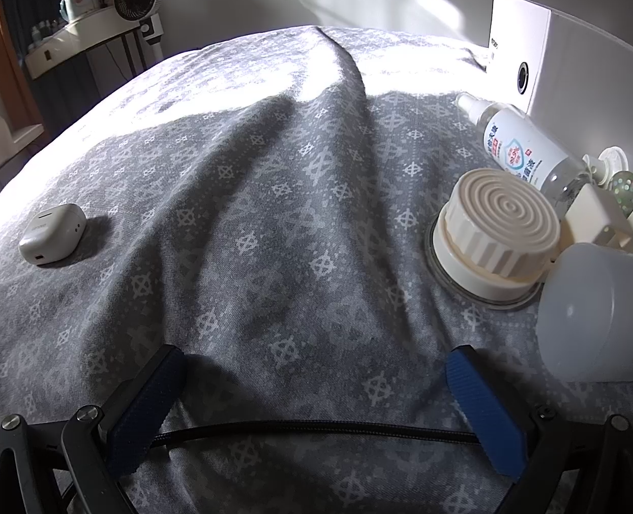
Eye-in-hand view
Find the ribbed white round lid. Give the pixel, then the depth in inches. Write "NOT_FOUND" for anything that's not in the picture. x=501, y=230, 4 inches
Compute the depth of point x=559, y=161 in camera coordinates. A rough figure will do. ~5 inches
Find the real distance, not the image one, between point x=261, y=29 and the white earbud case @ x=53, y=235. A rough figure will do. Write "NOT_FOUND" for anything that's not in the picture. ~28 inches
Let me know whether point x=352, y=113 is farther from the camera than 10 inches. No
